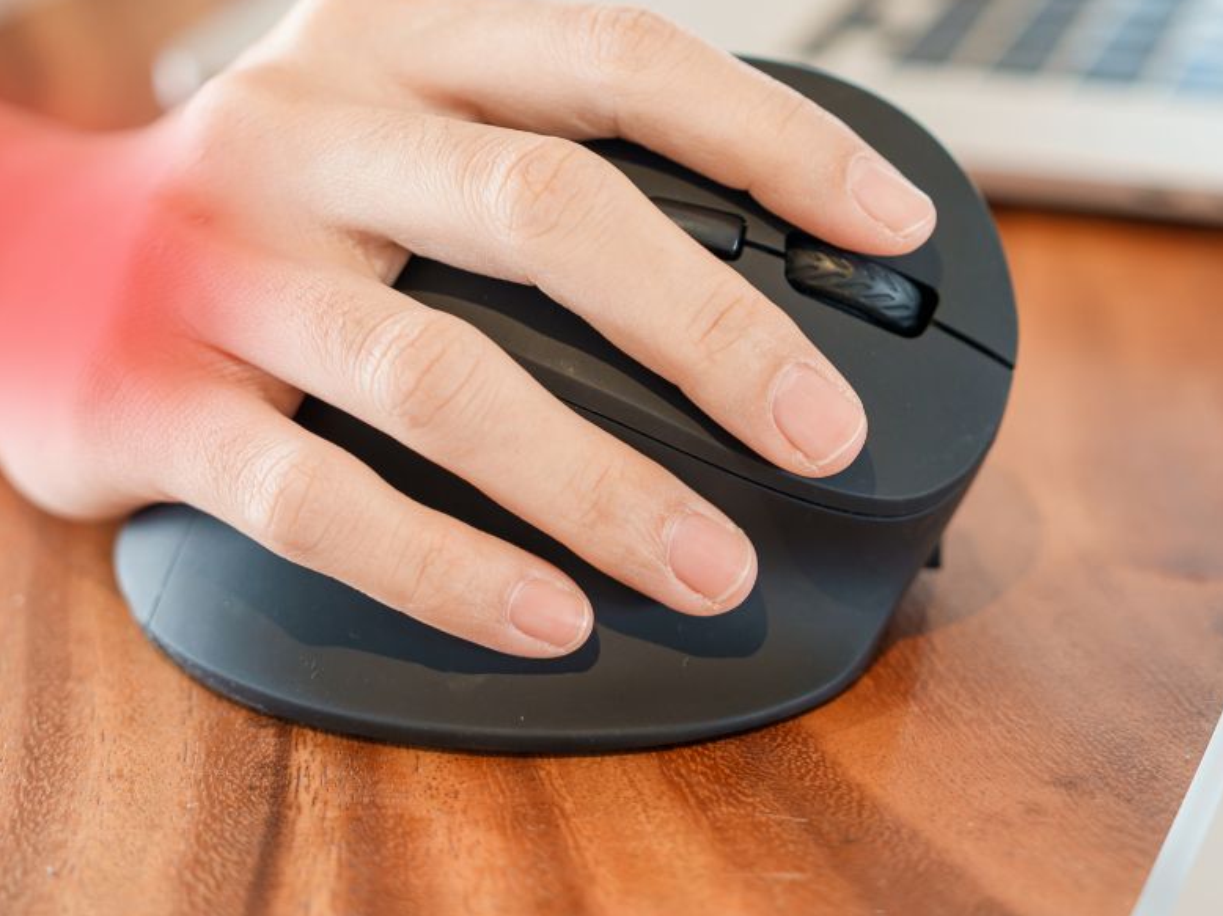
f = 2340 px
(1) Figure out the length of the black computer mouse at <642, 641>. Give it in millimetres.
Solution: It measures roughly 110 millimetres.
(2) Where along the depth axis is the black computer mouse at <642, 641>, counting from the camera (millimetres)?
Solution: 292 millimetres, roughly.
